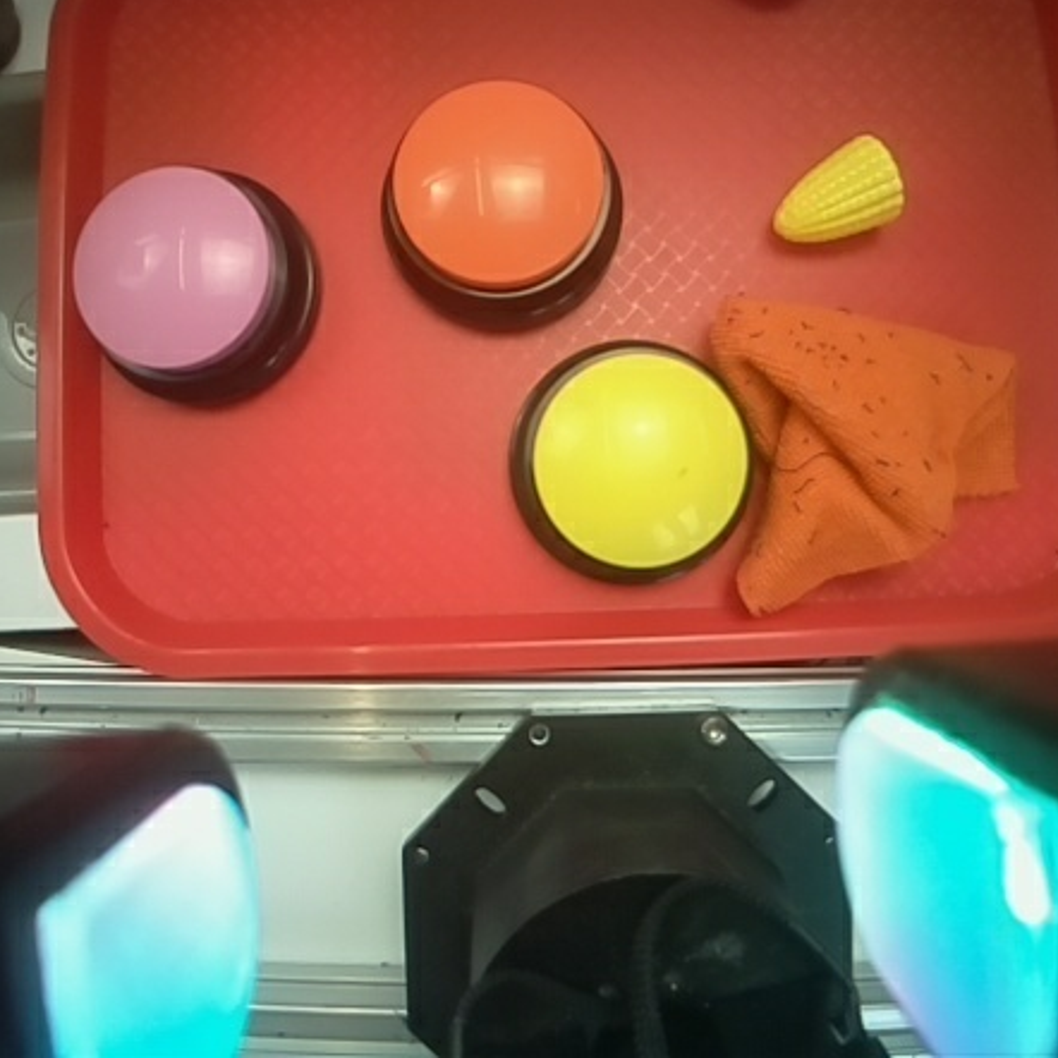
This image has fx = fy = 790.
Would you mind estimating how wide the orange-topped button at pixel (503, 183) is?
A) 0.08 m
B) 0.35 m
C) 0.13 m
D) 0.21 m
A

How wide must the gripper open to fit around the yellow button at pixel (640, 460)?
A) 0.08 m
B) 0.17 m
A

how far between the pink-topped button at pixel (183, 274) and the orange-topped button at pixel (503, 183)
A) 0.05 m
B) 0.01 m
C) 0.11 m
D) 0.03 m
C

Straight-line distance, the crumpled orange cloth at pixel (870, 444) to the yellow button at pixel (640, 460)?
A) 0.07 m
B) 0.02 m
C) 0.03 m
A

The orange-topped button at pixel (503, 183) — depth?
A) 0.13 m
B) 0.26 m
B

